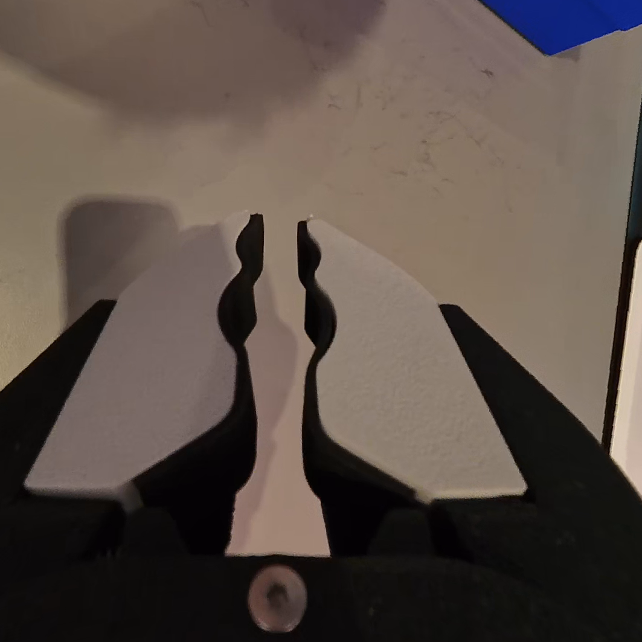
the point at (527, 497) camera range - 3 in
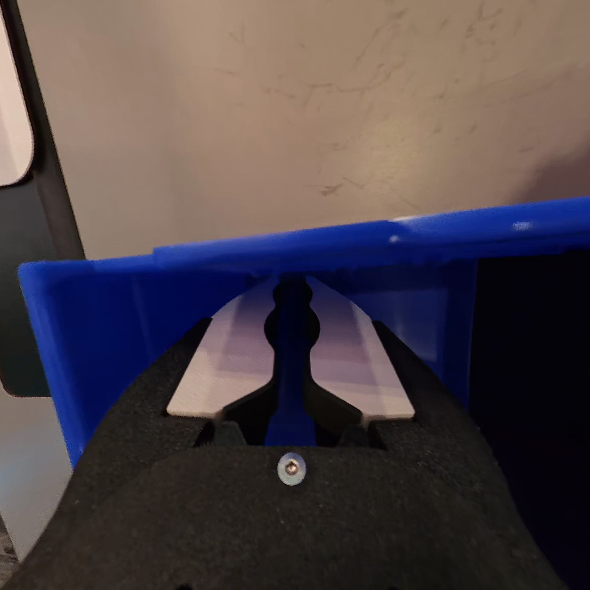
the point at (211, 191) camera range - 6 in
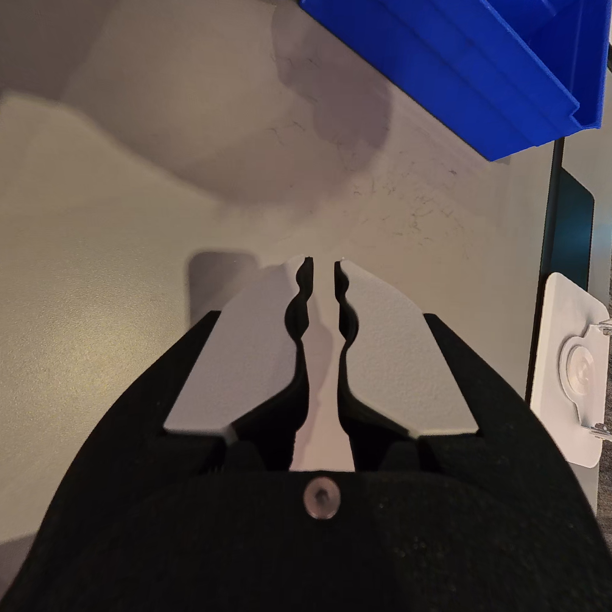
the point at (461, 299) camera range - 12 in
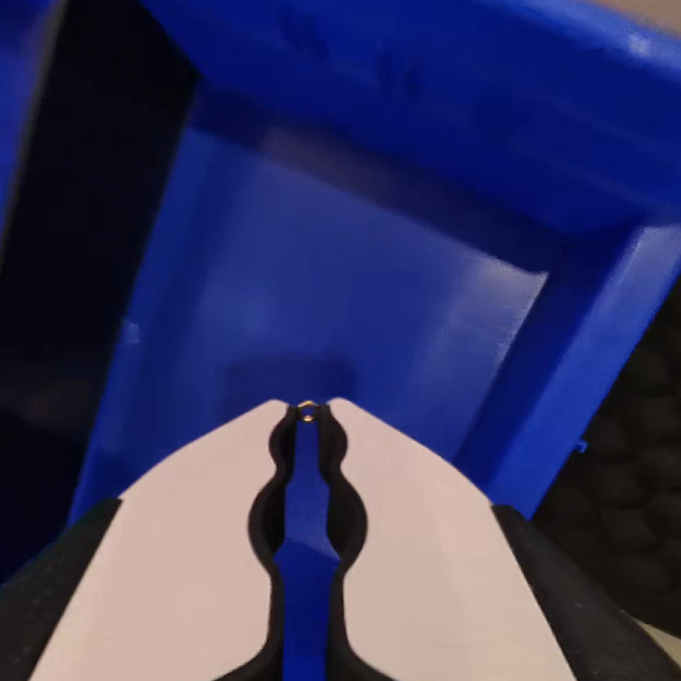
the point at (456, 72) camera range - 5 in
